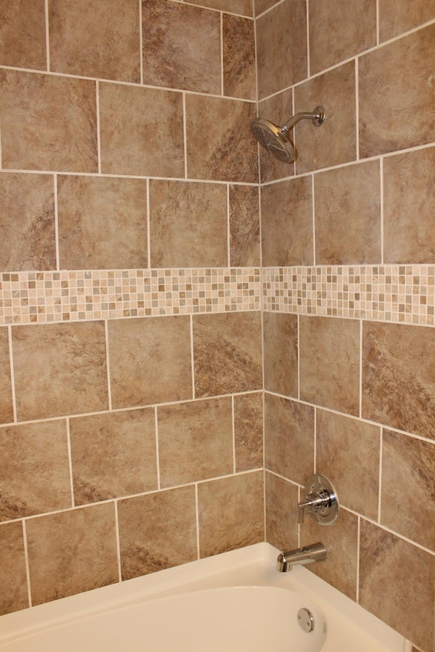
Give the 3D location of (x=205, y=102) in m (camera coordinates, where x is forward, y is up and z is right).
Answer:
(1.71, 0.72, -0.04)

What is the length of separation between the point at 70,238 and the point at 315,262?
0.73 metres

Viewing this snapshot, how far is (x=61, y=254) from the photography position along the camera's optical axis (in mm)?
1530

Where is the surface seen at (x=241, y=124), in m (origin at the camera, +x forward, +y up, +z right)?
(1.78, 0.68, 0.08)

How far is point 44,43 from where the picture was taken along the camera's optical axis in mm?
1469

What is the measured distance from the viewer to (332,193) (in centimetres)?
151

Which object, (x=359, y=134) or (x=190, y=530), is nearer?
(x=359, y=134)

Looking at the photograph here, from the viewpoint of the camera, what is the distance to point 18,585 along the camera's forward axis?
154 cm

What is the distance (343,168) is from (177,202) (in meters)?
0.53

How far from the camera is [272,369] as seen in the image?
1.83 m

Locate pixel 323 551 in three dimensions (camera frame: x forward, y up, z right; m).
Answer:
(1.61, -0.69, 0.32)

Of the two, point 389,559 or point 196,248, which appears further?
point 196,248

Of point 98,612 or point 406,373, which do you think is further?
point 98,612

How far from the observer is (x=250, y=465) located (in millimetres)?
1880

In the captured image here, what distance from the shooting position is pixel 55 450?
1558 millimetres

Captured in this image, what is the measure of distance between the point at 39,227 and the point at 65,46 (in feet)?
1.70

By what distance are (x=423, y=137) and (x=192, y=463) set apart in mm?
1190

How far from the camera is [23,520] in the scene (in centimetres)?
153

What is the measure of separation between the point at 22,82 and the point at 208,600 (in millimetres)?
1642

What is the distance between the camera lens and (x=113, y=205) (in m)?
1.59

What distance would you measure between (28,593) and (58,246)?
40.2 inches
